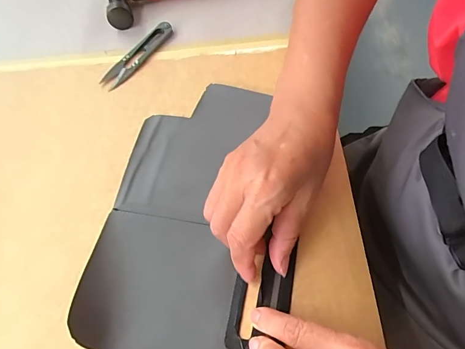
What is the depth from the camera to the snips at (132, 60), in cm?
38.5
